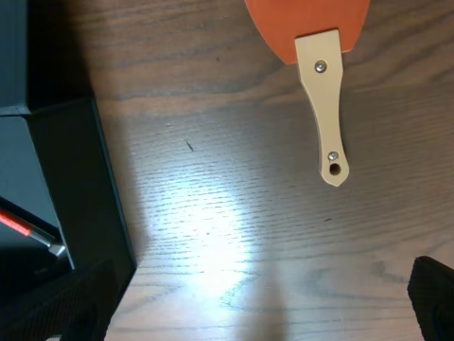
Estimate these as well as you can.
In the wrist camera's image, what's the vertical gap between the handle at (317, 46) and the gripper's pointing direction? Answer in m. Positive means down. -0.059
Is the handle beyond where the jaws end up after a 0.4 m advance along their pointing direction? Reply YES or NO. NO
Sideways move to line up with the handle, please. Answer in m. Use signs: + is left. -0.041
